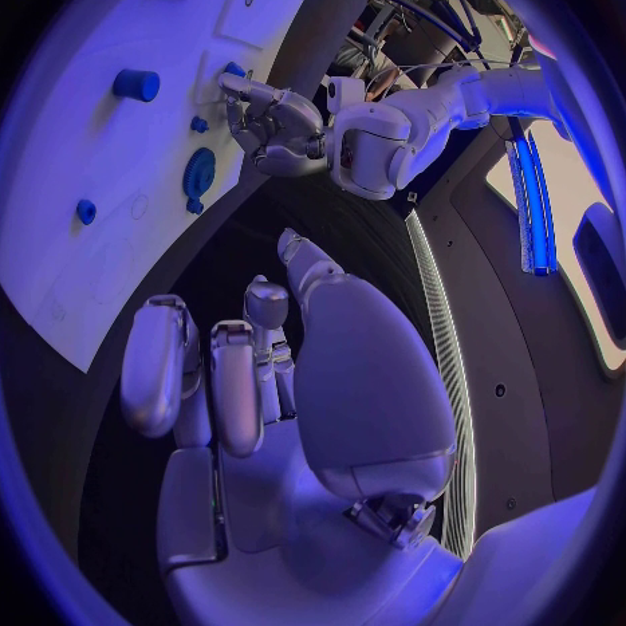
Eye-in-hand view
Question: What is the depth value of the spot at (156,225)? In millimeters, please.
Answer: 166

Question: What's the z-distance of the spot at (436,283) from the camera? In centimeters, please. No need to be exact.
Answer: 167

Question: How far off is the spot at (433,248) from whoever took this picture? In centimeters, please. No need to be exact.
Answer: 188

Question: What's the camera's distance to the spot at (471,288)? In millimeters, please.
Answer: 1298

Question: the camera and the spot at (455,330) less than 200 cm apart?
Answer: yes

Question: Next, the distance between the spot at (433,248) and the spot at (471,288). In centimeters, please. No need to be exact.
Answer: 74

